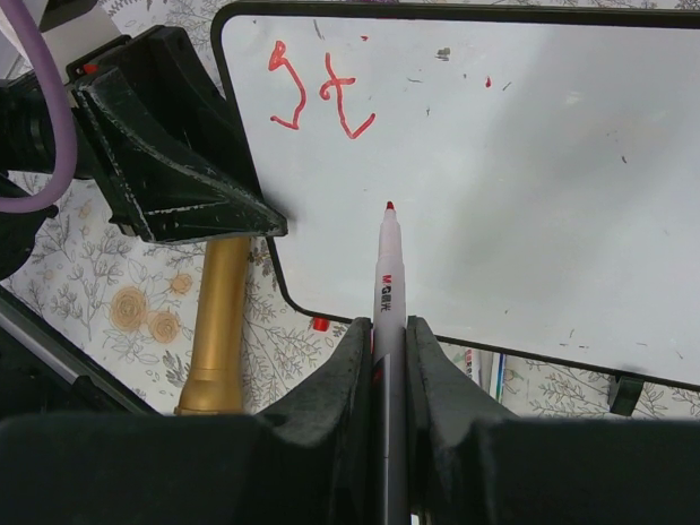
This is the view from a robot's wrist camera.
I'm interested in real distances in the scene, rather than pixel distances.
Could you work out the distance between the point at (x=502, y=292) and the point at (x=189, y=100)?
218 millimeters
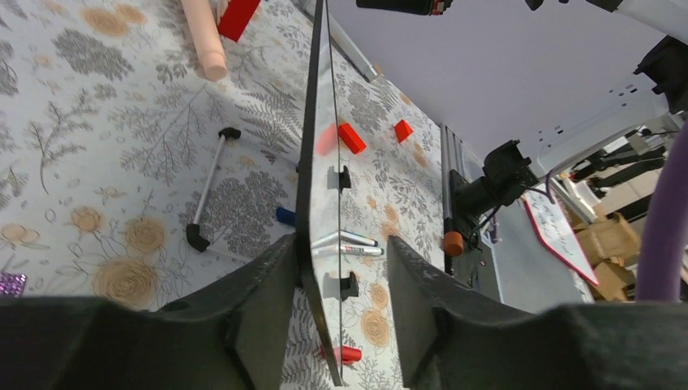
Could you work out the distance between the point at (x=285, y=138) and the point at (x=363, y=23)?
497 millimeters
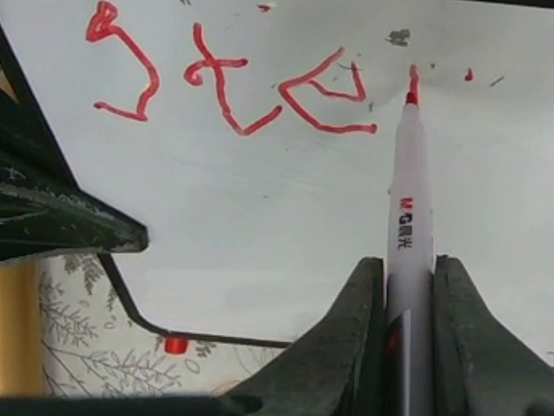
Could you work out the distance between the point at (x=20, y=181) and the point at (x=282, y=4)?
119 millimeters
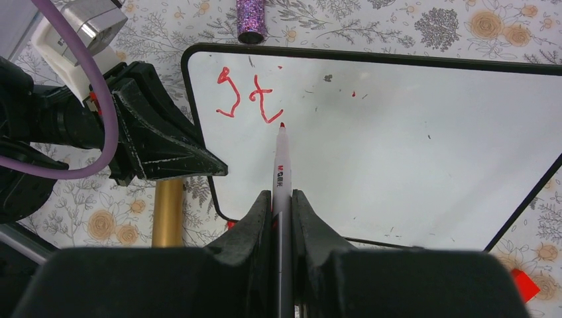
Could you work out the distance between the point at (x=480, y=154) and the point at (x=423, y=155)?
43 millimeters
